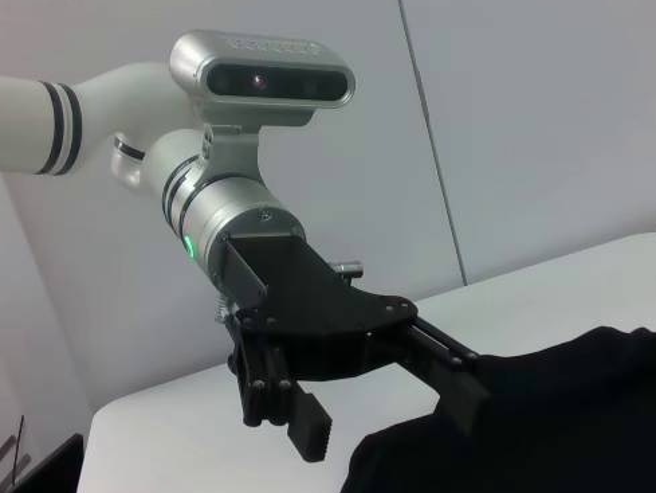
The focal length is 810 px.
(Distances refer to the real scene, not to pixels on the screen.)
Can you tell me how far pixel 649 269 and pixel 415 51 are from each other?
29.6 cm

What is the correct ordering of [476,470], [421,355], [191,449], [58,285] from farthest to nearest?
[58,285], [191,449], [476,470], [421,355]

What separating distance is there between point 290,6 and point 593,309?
381mm

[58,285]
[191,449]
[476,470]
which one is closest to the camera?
[476,470]

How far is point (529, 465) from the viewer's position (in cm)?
50.4

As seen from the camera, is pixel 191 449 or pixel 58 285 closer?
pixel 191 449

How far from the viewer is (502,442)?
533mm

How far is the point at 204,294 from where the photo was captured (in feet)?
2.625

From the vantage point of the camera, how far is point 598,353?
60.7 centimetres

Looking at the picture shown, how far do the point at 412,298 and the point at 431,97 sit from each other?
206mm

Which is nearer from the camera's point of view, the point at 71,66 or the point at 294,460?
the point at 294,460

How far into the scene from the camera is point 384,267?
0.824m

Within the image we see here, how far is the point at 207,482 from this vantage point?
600 millimetres

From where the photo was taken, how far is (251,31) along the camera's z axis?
0.744 metres

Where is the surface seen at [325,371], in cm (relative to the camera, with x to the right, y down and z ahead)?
(-0.1, 5.4, 35.1)

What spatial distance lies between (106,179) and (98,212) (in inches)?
1.31

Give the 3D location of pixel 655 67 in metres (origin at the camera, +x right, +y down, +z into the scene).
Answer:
(0.329, -0.180, 0.818)

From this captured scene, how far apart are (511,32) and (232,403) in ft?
1.433

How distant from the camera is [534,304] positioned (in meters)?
0.743

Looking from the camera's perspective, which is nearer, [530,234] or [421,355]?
[421,355]

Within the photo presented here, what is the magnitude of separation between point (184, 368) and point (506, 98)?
1.367ft

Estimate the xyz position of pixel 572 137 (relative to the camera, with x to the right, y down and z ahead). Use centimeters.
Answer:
(24.7, -11.0, 82.3)

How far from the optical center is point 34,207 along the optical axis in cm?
75.4
